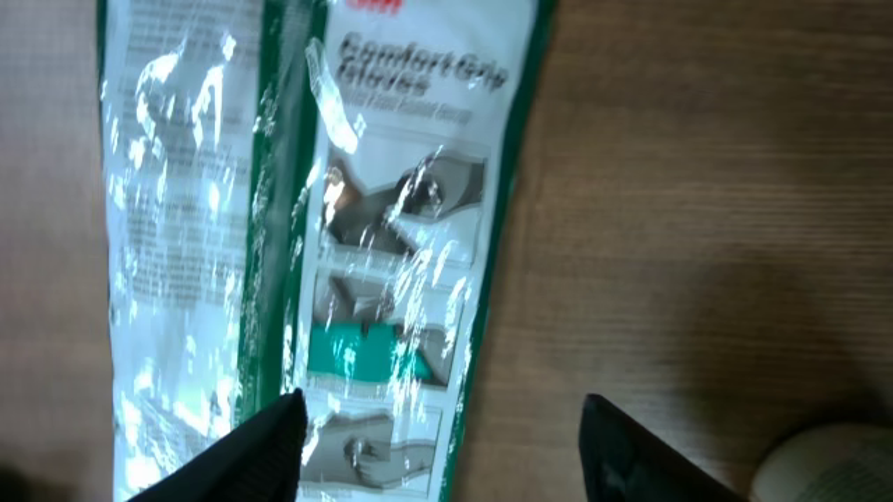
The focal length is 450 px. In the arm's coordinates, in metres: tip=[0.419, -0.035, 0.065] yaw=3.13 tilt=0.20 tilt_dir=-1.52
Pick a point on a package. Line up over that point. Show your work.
Package: pixel (314, 119)
Going straight down, the gripper lands at: (445, 298)
Offset right in the image ≈ -0.045 m
Offset up in the image ≈ 0.064 m
Image right, in the arm's axes = (cos(yaw), sin(yaw)) = (cos(3.13), sin(3.13)) = (-1.000, 0.012)
Image up, in the arm's axes = (-sin(yaw), cos(yaw)) = (-0.012, -1.000)
Move = offset right * image right + offset up * image up = -0.045 * (-1.000, 0.012) + 0.064 * (-0.012, -1.000) = (0.044, -0.065) m
Goal = tip + move = (0.419, -0.035) + (0.044, -0.065) = (0.463, -0.100) m
Length of the move = sqrt(0.044^2 + (-0.065)^2) = 0.078 m
Lined up before moving (within 0.02 m)? 0.078 >= 0.02, so no
